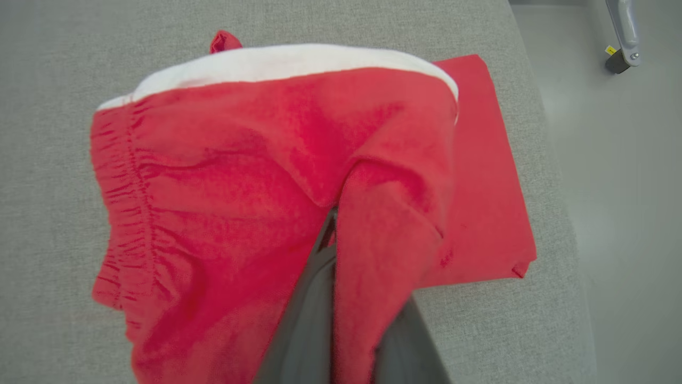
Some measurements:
From where this photo was taken, how far away is the garment at (240, 176), in cm? Number only.
=> 13.4
What is the depth value of point (80, 211), in cm? Number only.
=> 14.9
How far away does point (547, 305) sit from the point where this was shot, in cm? Number only.
=> 16.7
How far is point (451, 50) from me, looking through this camera, in cm? Number only.
=> 18.2
What depth would a depth sensor at the camera report for point (354, 23), in cm? Number only.
=> 18.0
Guess how far point (80, 318) is from the lens. (in cm) Number only.
=> 14.3
What's the camera's distance to point (479, 121), in cm? Number only.
=> 16.0
From where this photo was taken, how far away is point (561, 317), in cm? Number only.
=> 16.7
